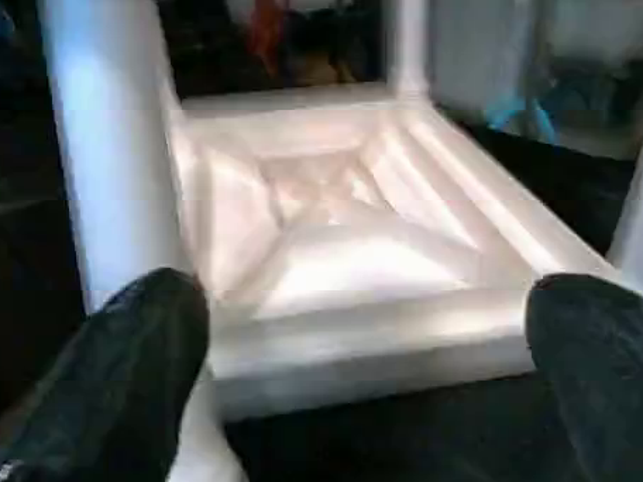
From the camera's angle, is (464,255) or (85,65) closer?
(85,65)

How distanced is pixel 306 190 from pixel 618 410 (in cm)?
42.3

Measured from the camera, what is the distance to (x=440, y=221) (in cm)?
43.5

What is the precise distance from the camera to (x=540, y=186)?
0.533 m

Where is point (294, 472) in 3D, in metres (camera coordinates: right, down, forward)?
(-0.013, 0.114, 0.271)

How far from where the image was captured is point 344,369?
30.9cm

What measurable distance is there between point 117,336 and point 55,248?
1.378ft

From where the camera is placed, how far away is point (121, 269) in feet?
0.627

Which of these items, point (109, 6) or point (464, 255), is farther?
point (464, 255)

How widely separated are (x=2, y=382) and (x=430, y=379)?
25.0cm

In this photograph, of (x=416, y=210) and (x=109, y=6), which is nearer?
(x=109, y=6)

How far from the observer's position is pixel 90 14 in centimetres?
17.2

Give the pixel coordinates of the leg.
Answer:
(110,162)

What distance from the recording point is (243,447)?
288 millimetres

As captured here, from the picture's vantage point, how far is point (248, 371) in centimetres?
30.6

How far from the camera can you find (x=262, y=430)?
296mm

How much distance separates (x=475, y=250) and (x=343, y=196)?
12.9cm

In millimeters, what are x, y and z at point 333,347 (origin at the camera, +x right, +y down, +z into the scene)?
(7, 60, 313)
